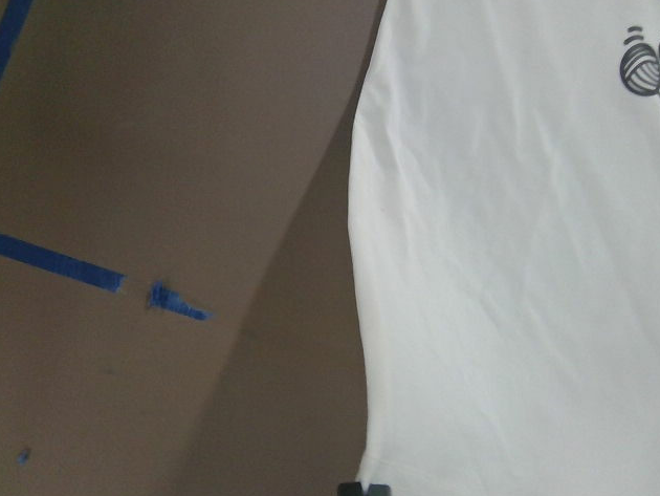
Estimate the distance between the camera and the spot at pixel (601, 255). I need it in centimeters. 28.8 cm.
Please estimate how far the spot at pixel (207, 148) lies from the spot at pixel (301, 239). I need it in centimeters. 6.9 cm.
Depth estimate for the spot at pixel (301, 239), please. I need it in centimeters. 26.4 cm.
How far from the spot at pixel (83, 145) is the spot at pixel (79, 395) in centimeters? 12.8 cm.
